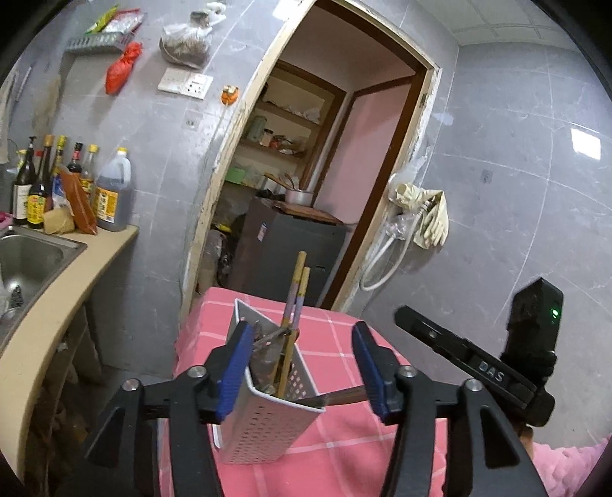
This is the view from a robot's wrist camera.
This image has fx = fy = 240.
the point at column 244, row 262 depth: 59.1in.
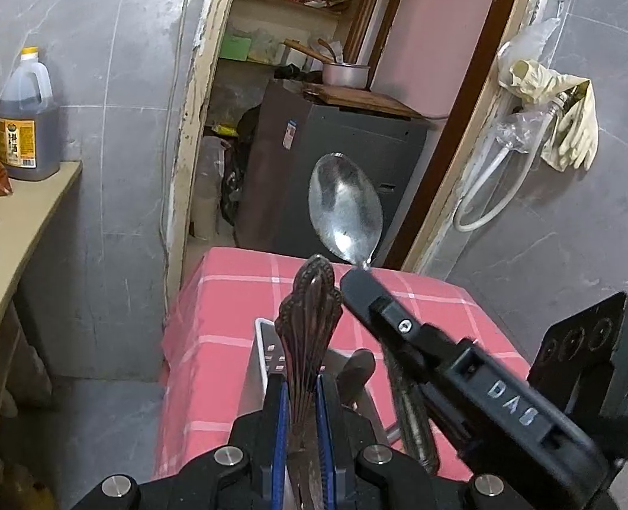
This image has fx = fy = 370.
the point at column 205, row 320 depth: 16.0in.
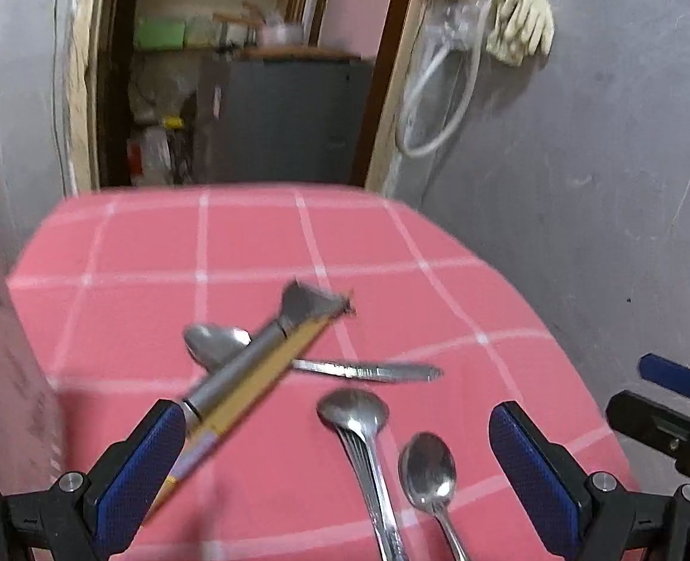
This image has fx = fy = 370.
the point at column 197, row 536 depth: 5.2in.
